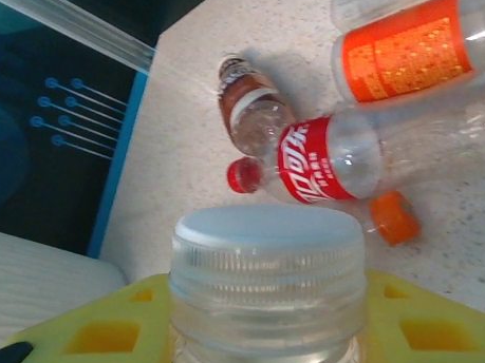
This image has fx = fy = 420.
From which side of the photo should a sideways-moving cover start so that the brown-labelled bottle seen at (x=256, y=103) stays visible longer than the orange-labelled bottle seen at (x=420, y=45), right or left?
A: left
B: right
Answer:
B
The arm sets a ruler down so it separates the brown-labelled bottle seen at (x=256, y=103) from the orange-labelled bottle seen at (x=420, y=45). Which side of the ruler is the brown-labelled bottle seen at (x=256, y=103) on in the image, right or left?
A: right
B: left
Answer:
B
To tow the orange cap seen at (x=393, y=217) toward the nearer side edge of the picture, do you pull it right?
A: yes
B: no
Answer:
A
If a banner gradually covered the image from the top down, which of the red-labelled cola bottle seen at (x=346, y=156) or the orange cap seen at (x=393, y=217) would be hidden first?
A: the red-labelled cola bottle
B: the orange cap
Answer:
A
